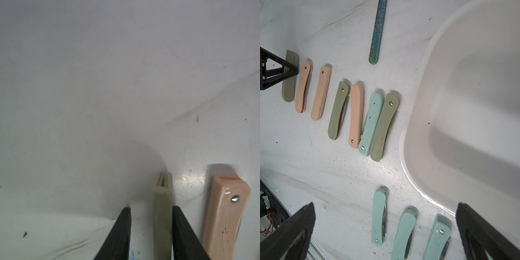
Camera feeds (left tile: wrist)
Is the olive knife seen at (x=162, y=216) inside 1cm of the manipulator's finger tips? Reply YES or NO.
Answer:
NO
